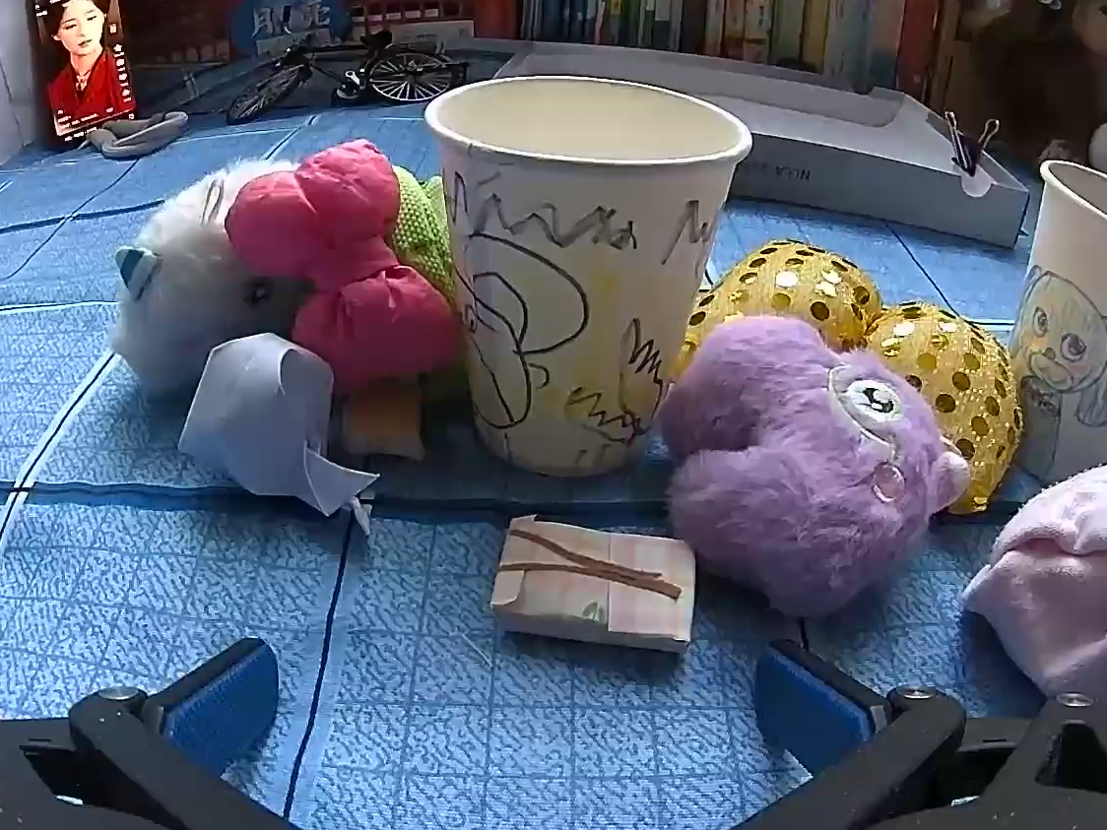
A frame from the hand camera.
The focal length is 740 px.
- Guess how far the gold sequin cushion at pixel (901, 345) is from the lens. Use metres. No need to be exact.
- About 0.19 metres.
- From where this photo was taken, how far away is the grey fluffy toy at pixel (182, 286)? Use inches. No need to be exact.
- About 7 inches.
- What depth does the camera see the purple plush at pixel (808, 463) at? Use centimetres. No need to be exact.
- About 15 centimetres.
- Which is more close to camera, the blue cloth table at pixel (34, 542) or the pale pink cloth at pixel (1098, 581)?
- The pale pink cloth.
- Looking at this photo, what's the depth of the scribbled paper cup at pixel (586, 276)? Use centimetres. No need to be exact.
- About 15 centimetres.
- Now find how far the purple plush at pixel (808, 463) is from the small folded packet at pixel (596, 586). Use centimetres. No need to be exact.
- About 5 centimetres.
